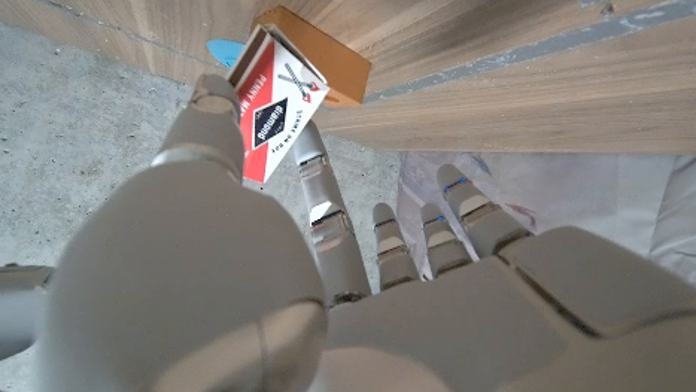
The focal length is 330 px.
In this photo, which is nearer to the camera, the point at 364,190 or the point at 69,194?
the point at 69,194

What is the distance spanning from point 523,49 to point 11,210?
2.505ft

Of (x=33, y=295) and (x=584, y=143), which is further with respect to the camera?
(x=584, y=143)

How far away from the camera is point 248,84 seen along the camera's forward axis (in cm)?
12.1

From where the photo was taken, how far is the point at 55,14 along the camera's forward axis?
1.374 ft

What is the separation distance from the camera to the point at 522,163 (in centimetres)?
49.7

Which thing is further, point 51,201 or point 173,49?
point 51,201

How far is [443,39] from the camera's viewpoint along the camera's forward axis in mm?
239

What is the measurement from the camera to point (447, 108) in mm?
386

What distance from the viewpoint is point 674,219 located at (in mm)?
336

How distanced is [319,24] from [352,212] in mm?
599

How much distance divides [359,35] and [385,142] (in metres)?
0.439

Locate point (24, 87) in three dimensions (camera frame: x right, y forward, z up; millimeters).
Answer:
(-531, 555, 164)

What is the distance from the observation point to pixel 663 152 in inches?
13.69

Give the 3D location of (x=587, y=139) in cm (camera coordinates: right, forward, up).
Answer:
(26.8, 36.7, 5.8)

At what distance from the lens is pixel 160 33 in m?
0.386

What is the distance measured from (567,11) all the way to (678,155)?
0.292 m

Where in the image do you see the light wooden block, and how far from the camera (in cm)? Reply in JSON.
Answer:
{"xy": [328, 57], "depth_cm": 28.4}
